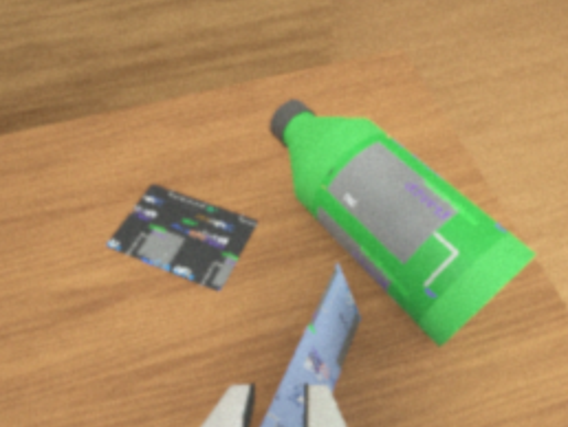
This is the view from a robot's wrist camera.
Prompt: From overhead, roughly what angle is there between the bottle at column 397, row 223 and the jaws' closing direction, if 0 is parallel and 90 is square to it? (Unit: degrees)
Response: 51

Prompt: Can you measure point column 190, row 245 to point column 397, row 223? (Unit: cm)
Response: 13.8

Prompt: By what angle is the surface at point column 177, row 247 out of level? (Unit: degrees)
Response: 0

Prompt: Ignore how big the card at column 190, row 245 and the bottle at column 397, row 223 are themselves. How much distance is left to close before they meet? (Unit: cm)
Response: 3.4

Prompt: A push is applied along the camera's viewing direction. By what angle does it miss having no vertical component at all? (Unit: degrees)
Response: 58

